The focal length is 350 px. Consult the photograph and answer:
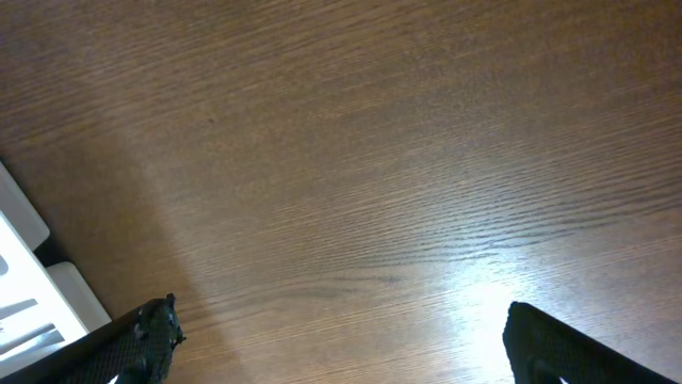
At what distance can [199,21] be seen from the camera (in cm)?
21.9

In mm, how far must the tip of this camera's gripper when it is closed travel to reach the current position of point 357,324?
206

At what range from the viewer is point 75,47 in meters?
0.224

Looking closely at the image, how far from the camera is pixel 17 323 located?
28.3 centimetres

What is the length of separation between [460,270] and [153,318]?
235 millimetres

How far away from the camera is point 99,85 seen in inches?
9.11

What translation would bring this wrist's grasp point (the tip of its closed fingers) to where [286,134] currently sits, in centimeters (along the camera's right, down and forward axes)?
(-3.6, -7.3, 14.5)

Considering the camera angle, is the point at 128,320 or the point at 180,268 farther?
the point at 180,268

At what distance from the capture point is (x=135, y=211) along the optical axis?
0.258m

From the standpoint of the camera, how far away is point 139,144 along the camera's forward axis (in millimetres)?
243

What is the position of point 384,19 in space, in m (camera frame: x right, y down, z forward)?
(0.029, -0.108, 0.217)

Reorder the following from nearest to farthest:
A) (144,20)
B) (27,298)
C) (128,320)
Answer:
(128,320)
(144,20)
(27,298)

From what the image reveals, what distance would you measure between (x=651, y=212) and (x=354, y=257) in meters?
0.222

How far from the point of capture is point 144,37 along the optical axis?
222 mm

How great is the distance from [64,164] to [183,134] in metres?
0.093

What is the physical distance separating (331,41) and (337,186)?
9.7 centimetres

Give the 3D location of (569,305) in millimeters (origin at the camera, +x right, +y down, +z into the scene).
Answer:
(188, 93, 277)

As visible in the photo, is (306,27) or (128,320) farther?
(306,27)

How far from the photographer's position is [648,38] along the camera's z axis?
218 mm

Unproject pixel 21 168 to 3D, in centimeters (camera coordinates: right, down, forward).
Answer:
(-23.0, -1.6, 24.9)

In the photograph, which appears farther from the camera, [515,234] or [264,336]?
[264,336]

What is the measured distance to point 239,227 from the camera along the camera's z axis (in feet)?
0.856

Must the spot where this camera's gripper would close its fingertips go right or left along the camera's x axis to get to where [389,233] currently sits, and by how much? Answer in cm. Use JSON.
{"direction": "right", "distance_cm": 3.9}

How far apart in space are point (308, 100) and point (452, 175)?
114 mm

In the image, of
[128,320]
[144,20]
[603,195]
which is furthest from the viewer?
[603,195]

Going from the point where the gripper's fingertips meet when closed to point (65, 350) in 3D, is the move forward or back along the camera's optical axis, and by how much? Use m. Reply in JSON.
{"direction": "back", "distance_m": 0.030}

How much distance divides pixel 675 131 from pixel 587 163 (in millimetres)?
59
